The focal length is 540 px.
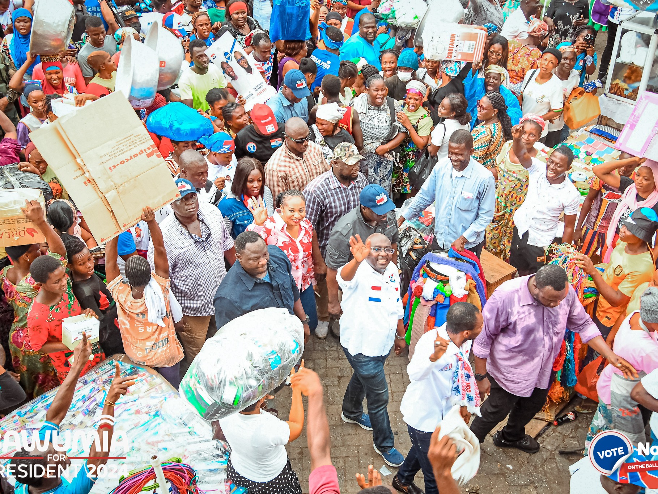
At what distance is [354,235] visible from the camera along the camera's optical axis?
462 cm

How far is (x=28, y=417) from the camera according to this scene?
400cm

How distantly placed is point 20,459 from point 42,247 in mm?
2310

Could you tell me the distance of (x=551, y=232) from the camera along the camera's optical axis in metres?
5.64

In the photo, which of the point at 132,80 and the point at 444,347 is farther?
the point at 132,80

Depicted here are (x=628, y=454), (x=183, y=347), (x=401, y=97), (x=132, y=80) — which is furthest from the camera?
(x=401, y=97)

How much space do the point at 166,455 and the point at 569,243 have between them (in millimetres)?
4372

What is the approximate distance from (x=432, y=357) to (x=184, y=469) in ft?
5.49

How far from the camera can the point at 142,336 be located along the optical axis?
4.25 metres

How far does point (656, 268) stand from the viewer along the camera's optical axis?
4.79 meters

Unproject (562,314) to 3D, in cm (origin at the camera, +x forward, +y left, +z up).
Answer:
(411, -180, -52)

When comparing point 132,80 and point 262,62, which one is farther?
point 262,62

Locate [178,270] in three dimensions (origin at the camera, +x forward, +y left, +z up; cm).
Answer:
(477, 133, -21)

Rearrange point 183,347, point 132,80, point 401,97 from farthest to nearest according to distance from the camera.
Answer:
point 401,97
point 132,80
point 183,347

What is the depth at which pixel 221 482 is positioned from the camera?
3.71 meters

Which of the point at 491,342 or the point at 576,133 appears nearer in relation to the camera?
the point at 491,342

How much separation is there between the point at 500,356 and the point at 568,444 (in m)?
1.25

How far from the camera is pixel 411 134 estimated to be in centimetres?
674

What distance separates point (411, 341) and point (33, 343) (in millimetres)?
3080

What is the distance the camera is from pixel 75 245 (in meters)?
4.39

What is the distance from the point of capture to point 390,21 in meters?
9.42

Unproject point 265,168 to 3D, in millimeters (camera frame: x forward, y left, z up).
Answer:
(5720, 672, 829)

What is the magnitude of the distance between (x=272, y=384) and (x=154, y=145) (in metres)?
2.13
